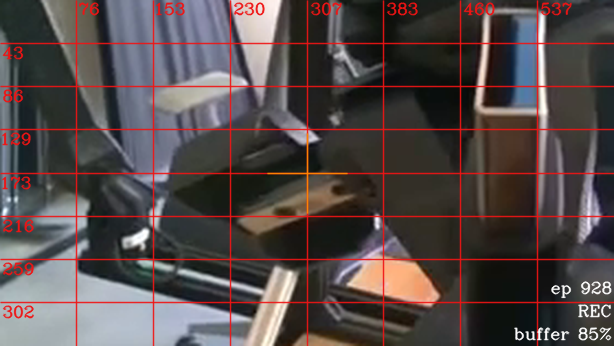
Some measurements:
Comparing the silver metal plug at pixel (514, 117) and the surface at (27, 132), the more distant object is the surface at (27, 132).
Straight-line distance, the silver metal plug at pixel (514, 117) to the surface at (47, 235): 296 cm.
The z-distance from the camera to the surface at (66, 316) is 234 cm.
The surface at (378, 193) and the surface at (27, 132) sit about 306 cm from each other.
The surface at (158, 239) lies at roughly 89 cm from the camera.
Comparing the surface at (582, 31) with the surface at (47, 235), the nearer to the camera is the surface at (582, 31).
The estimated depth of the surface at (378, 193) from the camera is 17 cm.
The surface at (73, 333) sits 225 cm from the camera.
